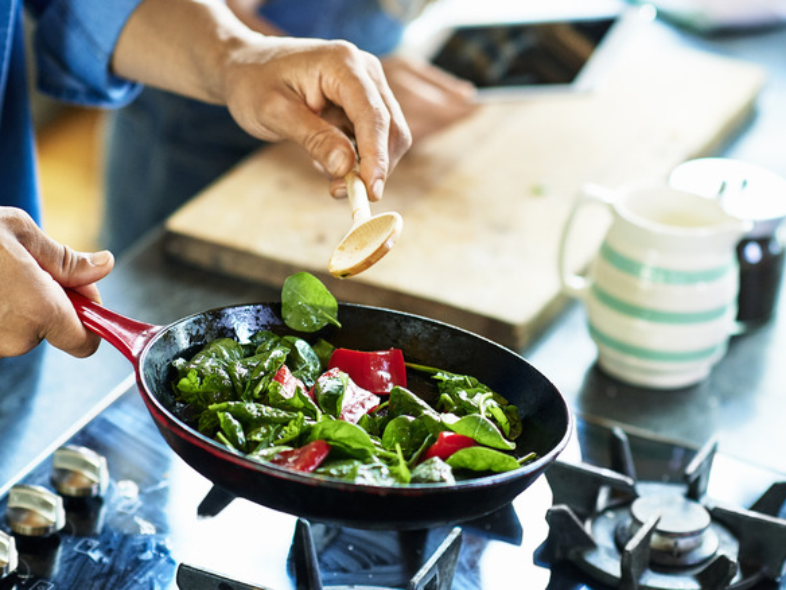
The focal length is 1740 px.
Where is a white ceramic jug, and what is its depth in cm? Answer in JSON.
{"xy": [658, 283], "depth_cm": 129.0}
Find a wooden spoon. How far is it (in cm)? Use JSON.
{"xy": [364, 233], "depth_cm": 110.2}
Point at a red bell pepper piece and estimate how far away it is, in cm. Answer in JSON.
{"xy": [372, 368], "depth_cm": 109.4}
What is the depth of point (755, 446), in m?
1.286
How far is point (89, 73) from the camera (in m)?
1.404
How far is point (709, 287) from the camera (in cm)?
129.5
